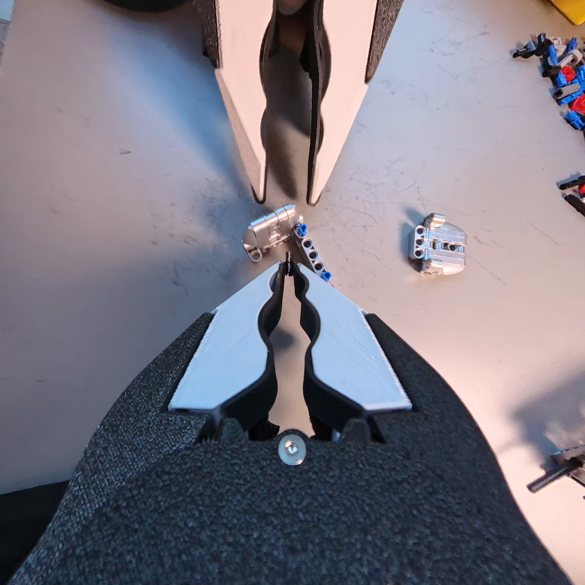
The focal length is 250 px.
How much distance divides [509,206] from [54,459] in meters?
0.346

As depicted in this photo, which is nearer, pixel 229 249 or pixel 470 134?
pixel 229 249

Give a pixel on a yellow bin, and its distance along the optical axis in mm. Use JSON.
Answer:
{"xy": [576, 9], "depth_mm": 204}

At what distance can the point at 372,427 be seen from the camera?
6.1 cm

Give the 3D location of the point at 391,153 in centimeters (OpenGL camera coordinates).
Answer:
(7.4, 10.4, -18.5)

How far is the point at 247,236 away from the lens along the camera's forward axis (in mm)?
136

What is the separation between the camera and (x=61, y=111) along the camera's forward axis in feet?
0.556

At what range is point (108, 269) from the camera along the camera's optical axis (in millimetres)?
159

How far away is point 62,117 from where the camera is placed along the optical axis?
16.9 centimetres

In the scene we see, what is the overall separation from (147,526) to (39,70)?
0.280 metres

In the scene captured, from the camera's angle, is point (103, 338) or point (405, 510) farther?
point (103, 338)

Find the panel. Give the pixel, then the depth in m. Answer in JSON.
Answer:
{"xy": [272, 232], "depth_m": 0.140}

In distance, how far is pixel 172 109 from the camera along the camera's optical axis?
17.6 cm

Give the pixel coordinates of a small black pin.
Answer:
[288, 261]

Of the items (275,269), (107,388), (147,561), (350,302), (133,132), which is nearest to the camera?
(147,561)

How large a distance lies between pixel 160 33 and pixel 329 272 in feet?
0.720

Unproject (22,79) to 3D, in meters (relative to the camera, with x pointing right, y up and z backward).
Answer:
(-0.187, 0.148, -0.170)

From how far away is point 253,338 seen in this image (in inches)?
3.33

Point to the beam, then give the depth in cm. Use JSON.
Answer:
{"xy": [313, 253], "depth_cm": 15.9}

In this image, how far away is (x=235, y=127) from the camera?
0.431 ft
